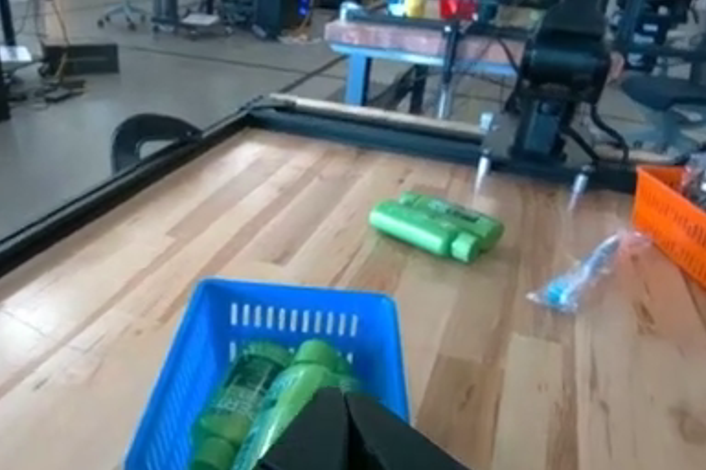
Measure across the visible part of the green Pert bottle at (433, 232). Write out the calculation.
Actual span ≈ 9.9 cm
Endpoints: (374, 209), (478, 251)
Apparent span = √((478 − 374)² + (251 − 209)²) = 112 px
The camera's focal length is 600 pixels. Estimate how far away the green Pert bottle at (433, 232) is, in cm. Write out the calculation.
Distance from the camera = focal length × actual span / apparent span = 600 × 9.9 / 112 = 53.0 cm
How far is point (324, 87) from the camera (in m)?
4.81
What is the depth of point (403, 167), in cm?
70.4
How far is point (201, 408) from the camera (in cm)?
31.4
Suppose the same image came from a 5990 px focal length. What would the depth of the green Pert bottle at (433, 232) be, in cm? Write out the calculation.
Distance from the camera = focal length × actual span / apparent span = 5990 × 9.9 / 112 = 529.5 cm
